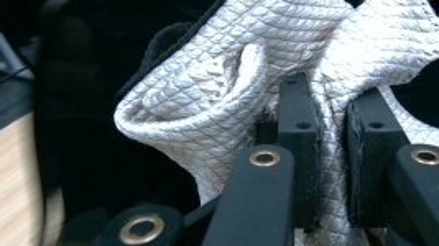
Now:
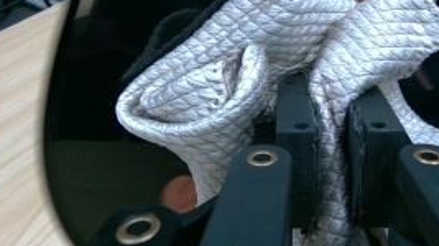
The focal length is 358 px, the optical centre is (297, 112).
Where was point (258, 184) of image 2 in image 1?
on the gripper
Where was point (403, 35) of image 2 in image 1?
moved
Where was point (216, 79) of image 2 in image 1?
moved
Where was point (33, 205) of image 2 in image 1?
out of view
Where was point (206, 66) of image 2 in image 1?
moved
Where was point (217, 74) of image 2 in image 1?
moved
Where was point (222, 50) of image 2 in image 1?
moved
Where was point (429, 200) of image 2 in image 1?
on the gripper
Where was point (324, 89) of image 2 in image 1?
moved
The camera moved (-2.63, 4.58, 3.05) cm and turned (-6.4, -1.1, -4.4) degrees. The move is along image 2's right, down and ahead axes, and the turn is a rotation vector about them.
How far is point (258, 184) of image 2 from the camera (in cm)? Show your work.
Match in image 1: it moves with the camera, so can't triangulate
Depth by eye ~ 6.6 cm
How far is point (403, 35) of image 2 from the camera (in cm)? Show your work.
Match in image 1: it moved, so can't triangulate
Depth by eye ~ 9.8 cm
